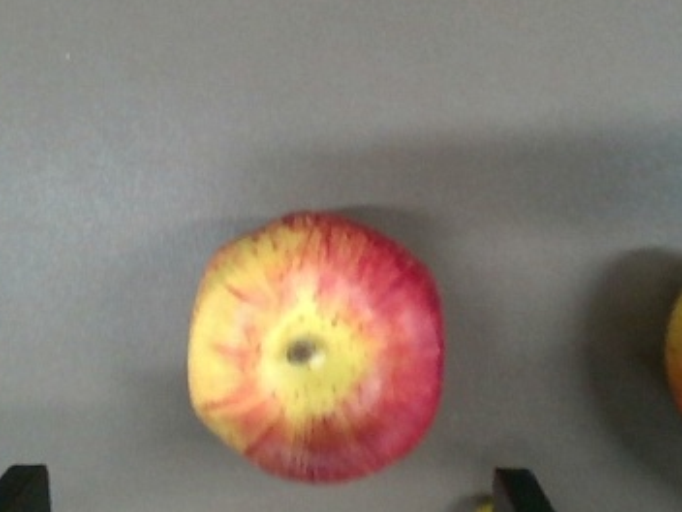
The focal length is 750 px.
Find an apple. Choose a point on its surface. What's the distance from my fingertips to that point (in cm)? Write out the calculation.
Where the fingertips would meet: pixel (271, 509), depth ≈ 16.4 cm
Apple: pixel (318, 342), depth ≈ 18.6 cm
Forward = object depth - fingertip depth = 18.6 - 16.4 = 2.2 cm
Right of the fingertips ≈ 1.0 cm
Down from the fingertips ≈ -3.3 cm
Total distance = sqrt(forward^2 + right^2 + down^2) = sqrt(2.2^2 + 1.0^2 + (-3.3)^2) = 4.1 cm
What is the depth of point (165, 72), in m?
0.243
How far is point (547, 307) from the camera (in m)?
0.240
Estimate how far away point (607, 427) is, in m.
0.241
